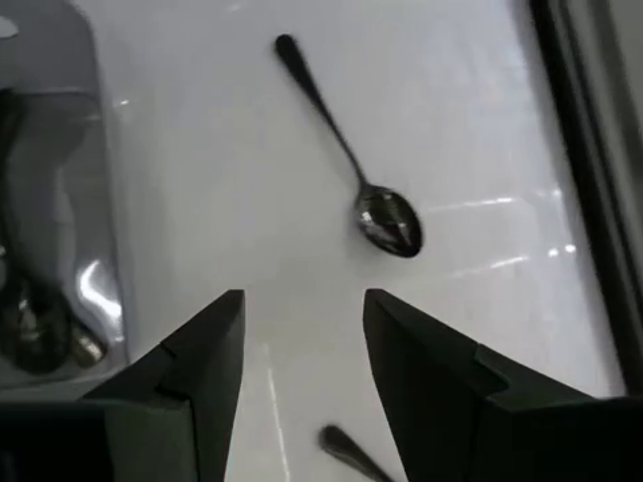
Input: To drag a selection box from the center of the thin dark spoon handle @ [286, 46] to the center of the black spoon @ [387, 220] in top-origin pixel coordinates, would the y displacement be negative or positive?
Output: Positive
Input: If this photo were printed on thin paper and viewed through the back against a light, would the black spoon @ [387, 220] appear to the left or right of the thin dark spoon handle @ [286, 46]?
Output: Left
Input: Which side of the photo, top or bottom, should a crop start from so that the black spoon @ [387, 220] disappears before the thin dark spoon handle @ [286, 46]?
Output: Bottom
